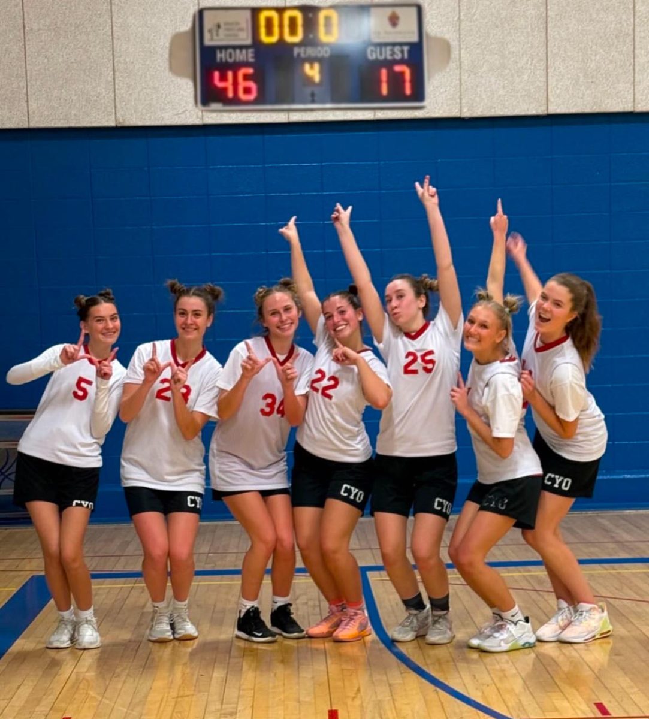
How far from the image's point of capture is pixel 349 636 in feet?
15.3

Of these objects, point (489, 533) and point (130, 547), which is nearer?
point (489, 533)

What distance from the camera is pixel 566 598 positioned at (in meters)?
4.73

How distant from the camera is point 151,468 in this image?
4707 mm

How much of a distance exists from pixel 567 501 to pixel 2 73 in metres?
5.54

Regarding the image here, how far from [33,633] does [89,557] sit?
1.77 m

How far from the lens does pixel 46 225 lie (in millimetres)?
7855

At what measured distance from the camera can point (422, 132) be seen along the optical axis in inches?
309

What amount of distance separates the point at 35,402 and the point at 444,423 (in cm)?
434

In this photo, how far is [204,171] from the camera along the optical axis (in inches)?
309

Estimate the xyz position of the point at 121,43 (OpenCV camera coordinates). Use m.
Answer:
(-1.56, -2.43, 7.69)

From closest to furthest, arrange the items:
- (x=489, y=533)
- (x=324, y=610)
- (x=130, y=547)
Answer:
(x=489, y=533), (x=324, y=610), (x=130, y=547)

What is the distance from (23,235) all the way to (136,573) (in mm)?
3071

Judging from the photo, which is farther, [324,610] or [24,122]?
[24,122]

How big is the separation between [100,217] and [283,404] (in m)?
3.73

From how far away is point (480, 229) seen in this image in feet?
25.9

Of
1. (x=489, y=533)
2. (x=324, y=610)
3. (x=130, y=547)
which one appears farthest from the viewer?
(x=130, y=547)

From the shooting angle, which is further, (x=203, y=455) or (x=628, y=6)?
(x=628, y=6)

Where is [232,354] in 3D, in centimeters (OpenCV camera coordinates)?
(-43, -2, 470)

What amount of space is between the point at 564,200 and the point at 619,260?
65cm

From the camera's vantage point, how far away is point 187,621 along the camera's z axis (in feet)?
15.8

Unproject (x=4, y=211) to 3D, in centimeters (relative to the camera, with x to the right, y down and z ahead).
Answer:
(-251, -116, 784)

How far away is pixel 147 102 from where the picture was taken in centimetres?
774
